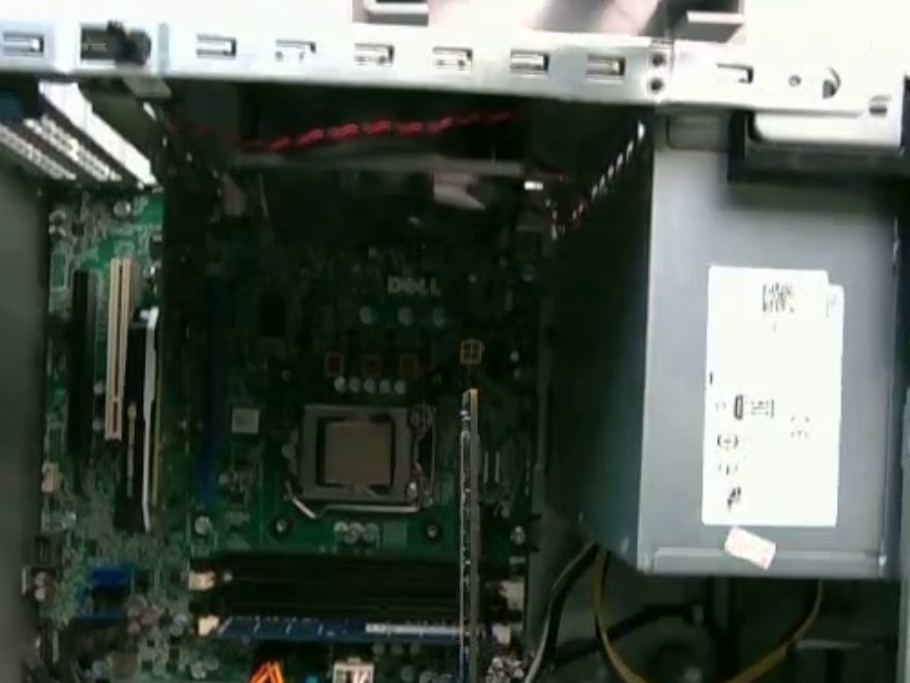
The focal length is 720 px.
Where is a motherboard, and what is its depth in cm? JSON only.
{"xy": [258, 386], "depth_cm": 35.8}
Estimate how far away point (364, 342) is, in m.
0.36
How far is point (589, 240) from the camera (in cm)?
29.7
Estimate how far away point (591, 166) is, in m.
0.27
